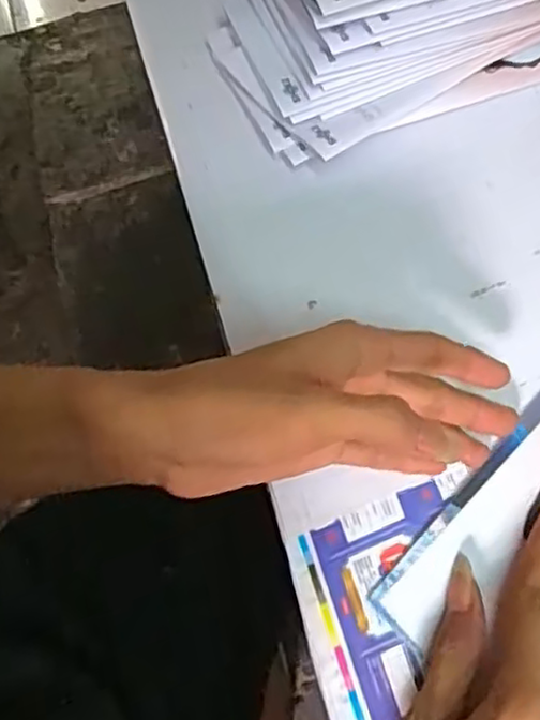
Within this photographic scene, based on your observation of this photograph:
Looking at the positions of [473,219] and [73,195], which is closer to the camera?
[473,219]

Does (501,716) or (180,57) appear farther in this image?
(180,57)

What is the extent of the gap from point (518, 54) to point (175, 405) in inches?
11.57

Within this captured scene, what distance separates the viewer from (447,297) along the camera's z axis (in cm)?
37.5

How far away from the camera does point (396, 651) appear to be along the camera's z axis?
1.108 ft

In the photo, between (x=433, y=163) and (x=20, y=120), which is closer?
(x=433, y=163)

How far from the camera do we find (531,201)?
0.378 metres

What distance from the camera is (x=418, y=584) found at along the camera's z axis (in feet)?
1.119

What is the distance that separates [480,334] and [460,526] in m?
0.095

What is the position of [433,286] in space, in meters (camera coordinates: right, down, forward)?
(0.089, -0.040, 0.378)

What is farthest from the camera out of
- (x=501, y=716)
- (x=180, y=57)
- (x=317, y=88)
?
(x=180, y=57)

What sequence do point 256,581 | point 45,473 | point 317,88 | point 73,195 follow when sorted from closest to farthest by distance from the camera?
point 45,473, point 317,88, point 256,581, point 73,195

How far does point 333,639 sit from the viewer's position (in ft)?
1.135

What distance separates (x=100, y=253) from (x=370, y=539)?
42.87 inches

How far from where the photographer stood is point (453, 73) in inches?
15.09

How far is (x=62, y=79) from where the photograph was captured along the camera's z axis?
152.3 centimetres

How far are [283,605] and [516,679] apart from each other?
299 mm

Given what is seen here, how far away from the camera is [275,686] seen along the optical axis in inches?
41.22

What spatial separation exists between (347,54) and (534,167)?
0.127 m

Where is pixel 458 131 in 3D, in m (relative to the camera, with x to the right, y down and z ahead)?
(0.110, -0.135, 0.394)

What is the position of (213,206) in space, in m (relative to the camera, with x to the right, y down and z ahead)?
(-0.031, -0.090, 0.413)

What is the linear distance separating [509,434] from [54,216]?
1223mm

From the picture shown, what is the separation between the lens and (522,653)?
0.961ft
